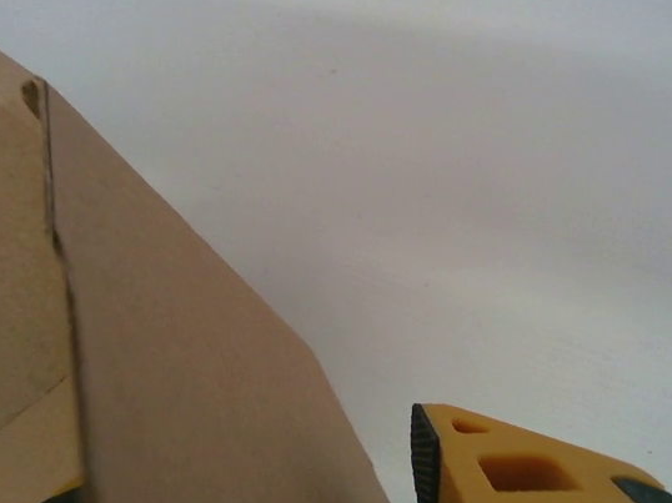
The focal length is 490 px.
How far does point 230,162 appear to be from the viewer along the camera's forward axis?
1.095ft

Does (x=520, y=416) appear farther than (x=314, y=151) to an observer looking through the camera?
No

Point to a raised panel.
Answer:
(141, 361)

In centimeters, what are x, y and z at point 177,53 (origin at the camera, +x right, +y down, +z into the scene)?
(-12.0, -15.1, 37.3)

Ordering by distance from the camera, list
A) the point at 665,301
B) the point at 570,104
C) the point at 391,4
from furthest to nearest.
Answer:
1. the point at 391,4
2. the point at 570,104
3. the point at 665,301

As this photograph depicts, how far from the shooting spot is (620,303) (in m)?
0.253

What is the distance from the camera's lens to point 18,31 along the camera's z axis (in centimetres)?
42.0

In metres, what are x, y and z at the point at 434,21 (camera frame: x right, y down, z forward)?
(0.067, -0.158, 0.329)

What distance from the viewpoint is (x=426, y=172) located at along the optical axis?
29.9 cm

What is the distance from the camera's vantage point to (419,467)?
0.296 feet

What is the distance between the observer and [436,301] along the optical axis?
0.277 meters

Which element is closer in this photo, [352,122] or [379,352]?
[379,352]

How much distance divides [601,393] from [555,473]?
21.1 cm

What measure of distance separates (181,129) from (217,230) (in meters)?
0.086

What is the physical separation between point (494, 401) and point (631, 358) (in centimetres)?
7.4

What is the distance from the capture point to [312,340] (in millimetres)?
287

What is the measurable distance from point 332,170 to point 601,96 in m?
0.171

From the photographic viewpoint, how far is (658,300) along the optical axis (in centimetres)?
25.0
